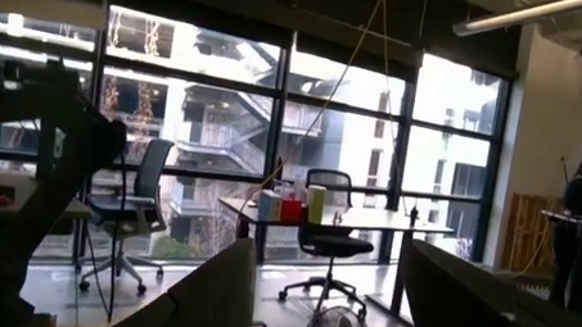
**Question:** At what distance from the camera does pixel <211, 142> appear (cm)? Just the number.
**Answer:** 372.2

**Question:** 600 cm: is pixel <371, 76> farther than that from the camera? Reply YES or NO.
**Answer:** NO

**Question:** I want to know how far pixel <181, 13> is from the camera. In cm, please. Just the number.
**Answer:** 351.3

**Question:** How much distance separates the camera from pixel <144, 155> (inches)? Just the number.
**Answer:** 129.4

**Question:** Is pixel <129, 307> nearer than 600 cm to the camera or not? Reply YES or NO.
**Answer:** YES

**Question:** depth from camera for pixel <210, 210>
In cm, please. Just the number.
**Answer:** 375.5

